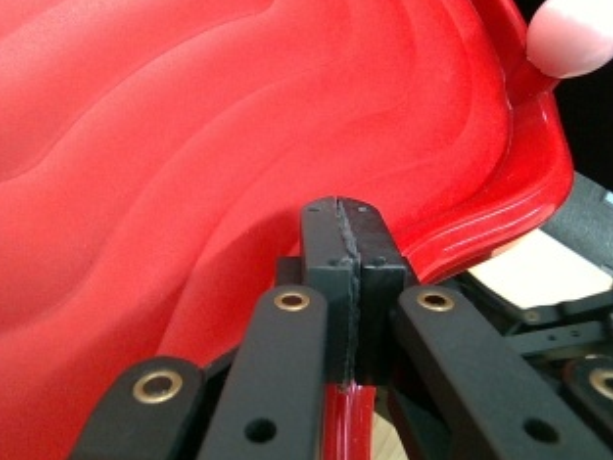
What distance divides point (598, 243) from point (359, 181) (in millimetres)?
1610

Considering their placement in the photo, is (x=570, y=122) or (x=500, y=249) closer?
(x=500, y=249)

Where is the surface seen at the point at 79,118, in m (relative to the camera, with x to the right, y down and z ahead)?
(-0.047, -0.023, 0.087)

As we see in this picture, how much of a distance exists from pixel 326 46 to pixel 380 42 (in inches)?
0.90

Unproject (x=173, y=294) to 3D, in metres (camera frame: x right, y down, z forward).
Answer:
(-0.030, 0.014, 0.093)

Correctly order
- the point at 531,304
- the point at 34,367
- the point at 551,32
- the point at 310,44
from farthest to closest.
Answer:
1. the point at 531,304
2. the point at 551,32
3. the point at 310,44
4. the point at 34,367

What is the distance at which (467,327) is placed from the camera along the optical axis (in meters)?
0.066

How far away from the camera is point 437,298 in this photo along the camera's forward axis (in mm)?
75

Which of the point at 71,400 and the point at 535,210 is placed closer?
the point at 71,400

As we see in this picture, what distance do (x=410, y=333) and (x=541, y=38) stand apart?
135 millimetres

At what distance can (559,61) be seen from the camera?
0.499 ft

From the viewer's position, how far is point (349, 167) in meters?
0.127

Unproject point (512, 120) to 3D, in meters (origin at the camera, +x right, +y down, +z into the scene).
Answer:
(0.083, -0.044, 0.173)

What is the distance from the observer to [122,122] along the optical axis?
0.091 metres

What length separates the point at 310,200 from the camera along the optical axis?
0.353ft

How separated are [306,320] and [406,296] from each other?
0.019 metres

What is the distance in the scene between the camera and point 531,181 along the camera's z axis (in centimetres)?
14.2

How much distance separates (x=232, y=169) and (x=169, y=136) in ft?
0.055

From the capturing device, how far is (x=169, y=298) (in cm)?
9.3

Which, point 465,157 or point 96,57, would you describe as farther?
point 465,157

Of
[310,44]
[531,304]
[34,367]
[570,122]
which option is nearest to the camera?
[34,367]

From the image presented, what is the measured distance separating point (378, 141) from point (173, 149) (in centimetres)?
6.6

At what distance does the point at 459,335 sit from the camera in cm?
6.5
